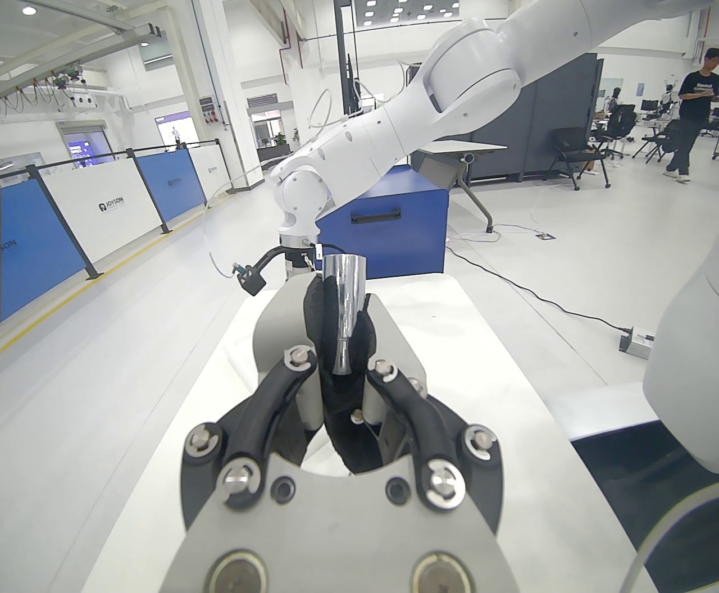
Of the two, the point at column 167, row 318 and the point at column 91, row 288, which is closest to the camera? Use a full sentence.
Between the point at column 91, row 288 and the point at column 167, row 318, the nearer to the camera turns out to be the point at column 167, row 318.
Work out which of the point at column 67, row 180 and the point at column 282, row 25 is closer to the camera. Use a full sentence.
In the depth comparison of the point at column 67, row 180 and the point at column 282, row 25, the closer one is the point at column 67, row 180.
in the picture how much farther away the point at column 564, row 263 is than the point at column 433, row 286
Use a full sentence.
Taking the point at column 433, row 286 as the reference, the point at column 564, row 263 is farther away by 1.21 m.
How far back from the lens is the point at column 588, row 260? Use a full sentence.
The camera sees the point at column 588, row 260 at a depth of 1.92 m.
